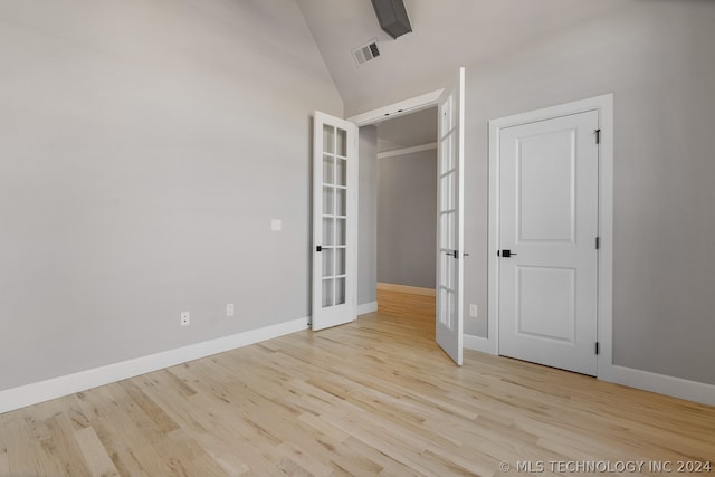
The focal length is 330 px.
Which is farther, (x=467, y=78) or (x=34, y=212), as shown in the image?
(x=467, y=78)

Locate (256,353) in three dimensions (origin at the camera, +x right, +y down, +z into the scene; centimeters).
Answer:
(-92, 104, 295)

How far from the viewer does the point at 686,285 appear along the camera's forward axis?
2.13 m

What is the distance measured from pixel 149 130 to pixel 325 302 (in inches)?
97.1

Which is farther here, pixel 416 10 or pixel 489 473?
pixel 416 10

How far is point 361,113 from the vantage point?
13.2 feet

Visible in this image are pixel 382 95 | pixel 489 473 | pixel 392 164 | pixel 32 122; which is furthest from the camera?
pixel 392 164

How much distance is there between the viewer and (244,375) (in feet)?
8.13

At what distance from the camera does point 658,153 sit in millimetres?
2221

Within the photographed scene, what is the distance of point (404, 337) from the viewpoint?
3.42 m

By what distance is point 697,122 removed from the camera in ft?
6.88

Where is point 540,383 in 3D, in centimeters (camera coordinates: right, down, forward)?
(133, 105, 237)

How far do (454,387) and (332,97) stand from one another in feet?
11.4

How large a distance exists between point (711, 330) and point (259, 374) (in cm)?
305

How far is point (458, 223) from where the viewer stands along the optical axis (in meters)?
2.69

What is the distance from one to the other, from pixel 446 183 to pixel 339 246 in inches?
58.2

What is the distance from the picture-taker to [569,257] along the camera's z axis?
2.58 m

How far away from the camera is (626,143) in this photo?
2340 millimetres

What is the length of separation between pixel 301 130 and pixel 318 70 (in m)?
0.81

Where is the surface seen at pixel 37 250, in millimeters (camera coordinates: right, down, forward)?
(-2053, 79, 2090)

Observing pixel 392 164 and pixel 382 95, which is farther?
pixel 392 164

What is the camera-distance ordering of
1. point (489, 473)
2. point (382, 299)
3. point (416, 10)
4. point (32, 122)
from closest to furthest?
1. point (489, 473)
2. point (32, 122)
3. point (416, 10)
4. point (382, 299)

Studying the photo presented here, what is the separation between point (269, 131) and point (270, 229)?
1.03m
